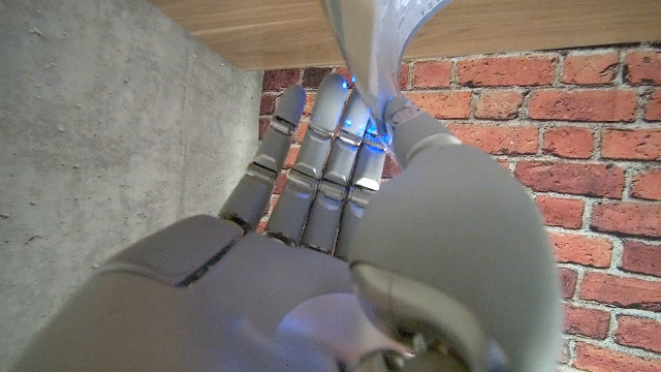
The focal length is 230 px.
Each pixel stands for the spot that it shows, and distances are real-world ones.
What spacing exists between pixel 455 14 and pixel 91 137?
0.655m

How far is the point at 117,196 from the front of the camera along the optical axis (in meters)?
0.425

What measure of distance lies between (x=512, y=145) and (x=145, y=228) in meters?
0.786

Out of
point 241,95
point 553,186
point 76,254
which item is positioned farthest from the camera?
point 241,95

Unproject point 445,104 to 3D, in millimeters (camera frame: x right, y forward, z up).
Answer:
(255, 527, 189)

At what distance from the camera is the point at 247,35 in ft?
1.682

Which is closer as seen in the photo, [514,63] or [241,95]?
[514,63]

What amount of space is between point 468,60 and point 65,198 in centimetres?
79.2

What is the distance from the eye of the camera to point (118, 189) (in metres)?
0.425

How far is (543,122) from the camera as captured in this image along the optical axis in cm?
47.9

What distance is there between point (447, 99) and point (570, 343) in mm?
541

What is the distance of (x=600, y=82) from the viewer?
45.4 centimetres

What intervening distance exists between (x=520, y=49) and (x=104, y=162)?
2.712 feet

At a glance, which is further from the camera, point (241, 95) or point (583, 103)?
point (241, 95)

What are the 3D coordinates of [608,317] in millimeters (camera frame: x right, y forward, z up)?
(546, 458, -228)

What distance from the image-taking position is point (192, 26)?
1.627 feet

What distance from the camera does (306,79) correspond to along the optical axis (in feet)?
2.045

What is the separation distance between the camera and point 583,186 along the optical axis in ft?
1.518

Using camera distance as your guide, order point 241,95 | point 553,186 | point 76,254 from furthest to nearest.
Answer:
1. point 241,95
2. point 553,186
3. point 76,254

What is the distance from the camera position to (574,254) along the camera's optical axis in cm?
46.8

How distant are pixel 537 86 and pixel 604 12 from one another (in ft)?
0.405

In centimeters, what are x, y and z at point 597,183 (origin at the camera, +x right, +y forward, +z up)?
(52.2, 45.6, 2.0)
